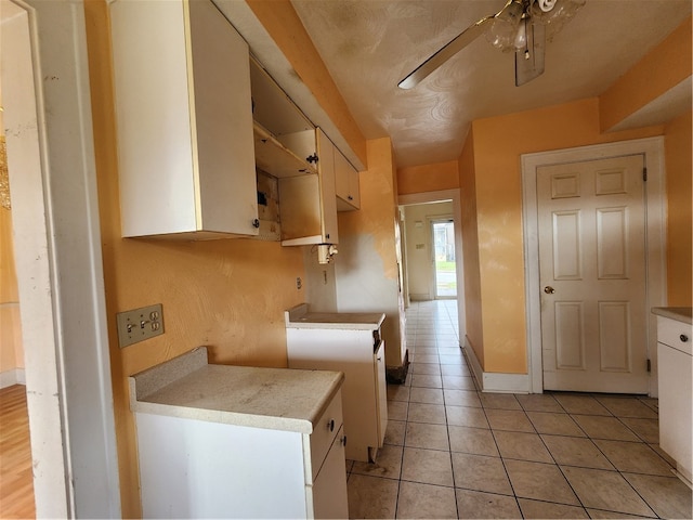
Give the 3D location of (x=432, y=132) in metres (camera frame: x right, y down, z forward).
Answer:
(0.85, -1.26, 2.76)

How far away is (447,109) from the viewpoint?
233 centimetres

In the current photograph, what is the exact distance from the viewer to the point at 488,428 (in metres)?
2.05

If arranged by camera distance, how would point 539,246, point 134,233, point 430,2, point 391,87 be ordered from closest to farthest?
point 134,233, point 430,2, point 391,87, point 539,246

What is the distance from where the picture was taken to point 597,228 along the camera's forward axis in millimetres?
2352

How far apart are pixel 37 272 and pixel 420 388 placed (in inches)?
109

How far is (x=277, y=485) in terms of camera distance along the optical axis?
804 millimetres

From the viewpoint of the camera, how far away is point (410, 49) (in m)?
1.59

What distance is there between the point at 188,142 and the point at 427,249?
6944 millimetres

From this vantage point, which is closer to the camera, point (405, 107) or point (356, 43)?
point (356, 43)

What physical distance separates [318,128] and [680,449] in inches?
106

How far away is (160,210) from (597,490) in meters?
2.44

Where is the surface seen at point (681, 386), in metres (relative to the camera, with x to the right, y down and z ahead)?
(1.72, 0.65, 1.43)

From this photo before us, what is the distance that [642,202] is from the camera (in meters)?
2.24

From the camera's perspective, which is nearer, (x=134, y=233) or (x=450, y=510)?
(x=134, y=233)

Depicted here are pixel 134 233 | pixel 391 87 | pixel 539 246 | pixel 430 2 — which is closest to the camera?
pixel 134 233

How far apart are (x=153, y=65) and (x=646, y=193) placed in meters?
3.30

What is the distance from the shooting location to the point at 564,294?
2.43m

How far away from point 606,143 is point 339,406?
2.93m

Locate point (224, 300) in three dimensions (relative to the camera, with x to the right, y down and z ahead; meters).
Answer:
(-0.59, 0.20, 1.35)

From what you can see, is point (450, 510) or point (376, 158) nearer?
point (450, 510)

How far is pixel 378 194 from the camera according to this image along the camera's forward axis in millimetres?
2836

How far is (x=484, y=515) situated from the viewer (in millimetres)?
1380
